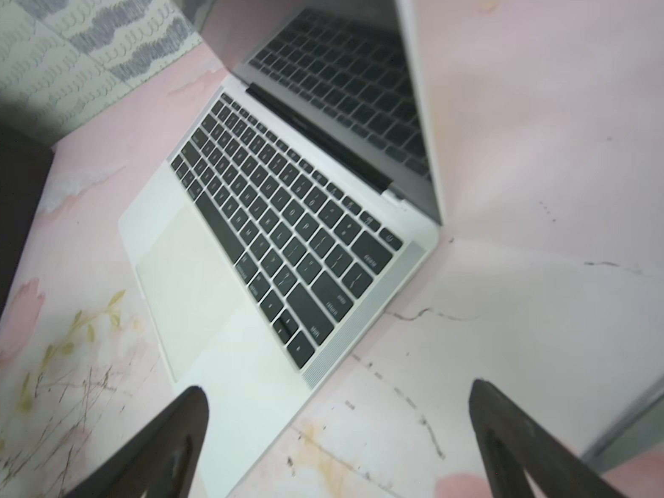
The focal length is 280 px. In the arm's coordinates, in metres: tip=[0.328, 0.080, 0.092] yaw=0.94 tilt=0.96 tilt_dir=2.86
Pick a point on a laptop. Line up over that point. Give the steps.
Laptop: at (267, 236)
Going straight down, the gripper lands at: (398, 391)
Error right in the picture ≈ -0.095 m
Error up in the picture ≈ 0.103 m
Picture right, in the arm's axes = (cos(yaw), sin(yaw)) = (cos(0.94), sin(0.94)) = (0.590, 0.808)
Picture up, in the arm's axes = (-sin(yaw), cos(yaw)) = (-0.808, 0.590)
Move = error right × picture right + error up × picture up = -0.095 × (0.590, 0.808) + 0.103 × (-0.808, 0.590) = (-0.139, -0.016) m
New position = tip + move = (0.328, 0.080) + (-0.139, -0.016) = (0.189, 0.064) m
Distance to move = √((-0.139)² + (-0.016)²) = 0.140 m
Lined up before the move (within 0.02 m)? 0.140 ≥ 0.02, so no
